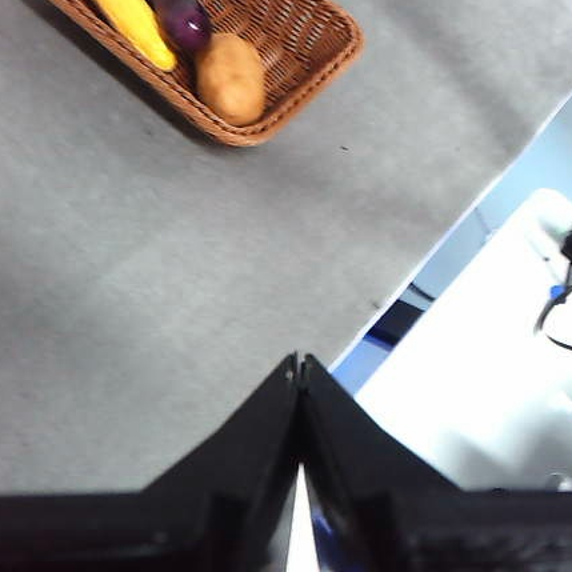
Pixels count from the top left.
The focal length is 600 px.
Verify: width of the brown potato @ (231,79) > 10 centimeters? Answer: Nope
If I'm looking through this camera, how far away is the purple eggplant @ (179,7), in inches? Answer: 20.3 inches, roughly.
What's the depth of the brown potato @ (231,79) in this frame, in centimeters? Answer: 51.3 centimeters.
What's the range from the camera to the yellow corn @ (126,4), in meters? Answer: Looks like 0.522 meters.
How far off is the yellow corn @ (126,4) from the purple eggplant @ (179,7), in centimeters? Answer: approx 4.7 centimeters
